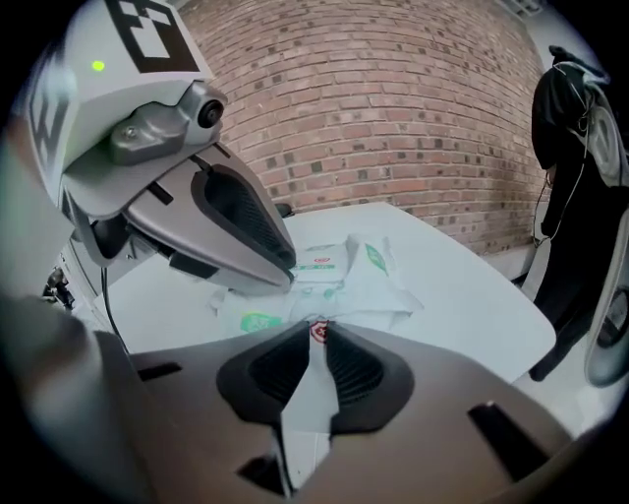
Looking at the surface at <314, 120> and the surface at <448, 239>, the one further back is the surface at <314, 120>.
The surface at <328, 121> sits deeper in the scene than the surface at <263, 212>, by 35.0cm.
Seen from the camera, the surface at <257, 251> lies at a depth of 8.2cm.
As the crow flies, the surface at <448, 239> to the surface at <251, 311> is 29.2cm.
